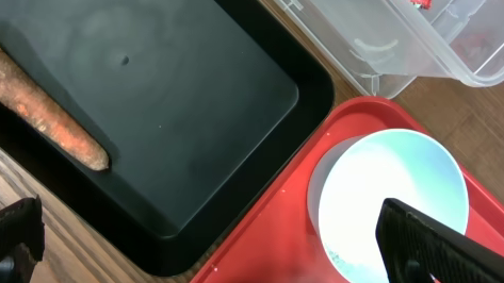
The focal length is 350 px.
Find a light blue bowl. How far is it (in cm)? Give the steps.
Position in the image: (393, 163)
Edge pixels: (322, 240), (451, 155)
Size in pixels = sqrt((451 - 322)^2 + (240 - 155)^2) = 154 px
Physical size ≈ 11.6 cm
Depth = focal length * physical size / size in pixels = 350 * 11.6 / 154 = 26.4 cm
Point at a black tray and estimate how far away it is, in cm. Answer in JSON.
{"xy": [144, 38], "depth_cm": 26.4}
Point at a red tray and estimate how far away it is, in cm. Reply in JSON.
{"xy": [270, 253], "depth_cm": 28.0}
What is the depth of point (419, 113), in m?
0.303
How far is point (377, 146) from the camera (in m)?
0.282
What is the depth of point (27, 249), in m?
0.088
